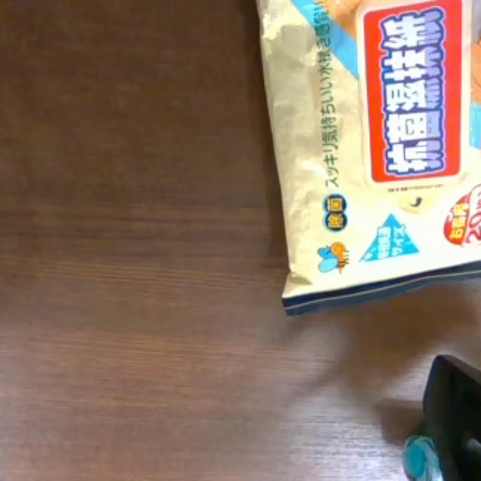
If I want the jaws centered on the yellow packet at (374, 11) vertically in the wrist view, how far up or down do I go?
A. down by 59 mm
B. up by 59 mm
Answer: B. up by 59 mm
How much approach distance remains between the fingertips and the yellow packet?
A. 40 mm
B. 177 mm
C. 369 mm
D. 84 mm
Answer: B. 177 mm
For the yellow packet, what's the left/right correction for the gripper?
A. right by 87 mm
B. left by 87 mm
Answer: A. right by 87 mm
